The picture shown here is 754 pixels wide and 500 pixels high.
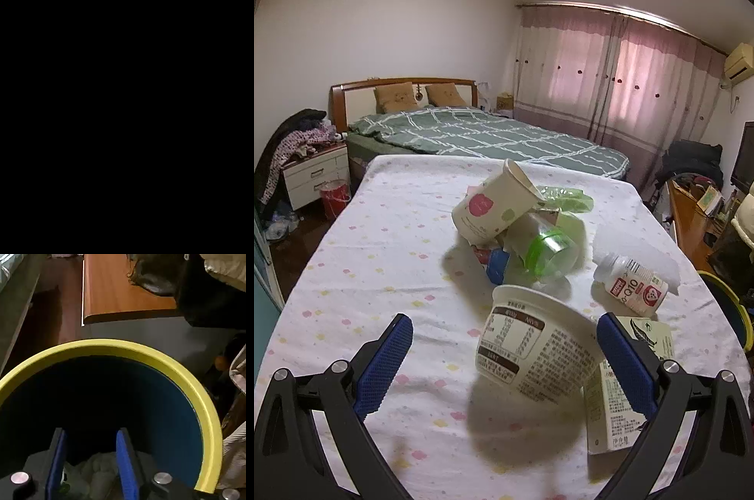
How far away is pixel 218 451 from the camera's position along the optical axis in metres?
0.17

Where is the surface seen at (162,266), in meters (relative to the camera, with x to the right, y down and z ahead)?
(0.112, -0.286, 0.540)

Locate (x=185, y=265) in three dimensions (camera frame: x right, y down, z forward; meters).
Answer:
(0.100, -0.169, 0.309)

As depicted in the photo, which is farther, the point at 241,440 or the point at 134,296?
the point at 134,296

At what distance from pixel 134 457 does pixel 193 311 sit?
32.3 cm

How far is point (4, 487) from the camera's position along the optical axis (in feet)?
0.22

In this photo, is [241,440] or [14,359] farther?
[14,359]

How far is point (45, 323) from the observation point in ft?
5.24

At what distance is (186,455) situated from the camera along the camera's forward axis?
0.754ft

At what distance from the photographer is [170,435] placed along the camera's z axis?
0.886 ft

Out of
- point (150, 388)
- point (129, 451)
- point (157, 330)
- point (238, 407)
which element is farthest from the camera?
point (157, 330)

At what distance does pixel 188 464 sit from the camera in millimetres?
214

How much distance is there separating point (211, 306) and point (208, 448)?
0.24 meters

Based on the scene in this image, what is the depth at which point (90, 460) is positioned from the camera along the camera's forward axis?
40.8cm

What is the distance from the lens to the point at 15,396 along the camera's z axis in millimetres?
238

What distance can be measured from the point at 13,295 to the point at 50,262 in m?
1.69

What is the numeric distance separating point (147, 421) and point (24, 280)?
4.388 ft

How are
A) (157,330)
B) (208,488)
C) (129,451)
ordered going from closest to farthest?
(129,451) → (208,488) → (157,330)

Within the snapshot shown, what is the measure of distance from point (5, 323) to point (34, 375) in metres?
0.90

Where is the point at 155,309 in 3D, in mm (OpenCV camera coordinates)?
(84, -166, 546)

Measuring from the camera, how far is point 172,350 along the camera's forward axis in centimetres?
63.9

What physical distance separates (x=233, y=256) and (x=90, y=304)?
1.489 ft

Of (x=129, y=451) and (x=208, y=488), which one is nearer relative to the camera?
(x=129, y=451)
